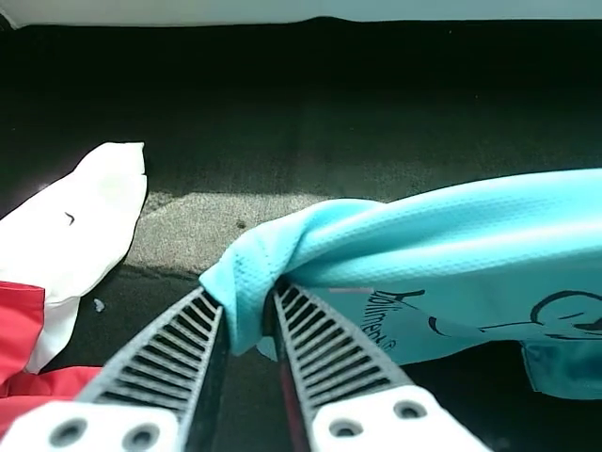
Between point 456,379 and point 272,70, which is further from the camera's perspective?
point 272,70

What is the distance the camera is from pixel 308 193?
0.45 m

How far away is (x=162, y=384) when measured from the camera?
86 mm

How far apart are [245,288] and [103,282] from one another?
1.273 feet

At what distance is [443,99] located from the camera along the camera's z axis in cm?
46.4

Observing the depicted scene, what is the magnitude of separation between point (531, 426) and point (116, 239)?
41.8 centimetres

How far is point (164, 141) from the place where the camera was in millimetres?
532

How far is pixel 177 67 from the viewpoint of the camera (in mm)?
593

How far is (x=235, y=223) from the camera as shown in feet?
1.48

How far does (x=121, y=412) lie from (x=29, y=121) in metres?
0.67

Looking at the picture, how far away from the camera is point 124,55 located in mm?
633

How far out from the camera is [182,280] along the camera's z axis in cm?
43.3

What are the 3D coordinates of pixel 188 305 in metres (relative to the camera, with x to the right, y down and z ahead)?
(-0.029, 0.021, 0.110)

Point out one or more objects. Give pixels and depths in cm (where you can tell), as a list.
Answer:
- teal shirt (451, 245)
- white garment (86, 227): 46.1 cm

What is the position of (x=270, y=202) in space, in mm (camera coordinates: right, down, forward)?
(-32, -25, 453)

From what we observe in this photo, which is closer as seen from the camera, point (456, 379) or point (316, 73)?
point (456, 379)

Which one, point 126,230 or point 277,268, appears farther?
point 126,230

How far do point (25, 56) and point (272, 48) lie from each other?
433 millimetres
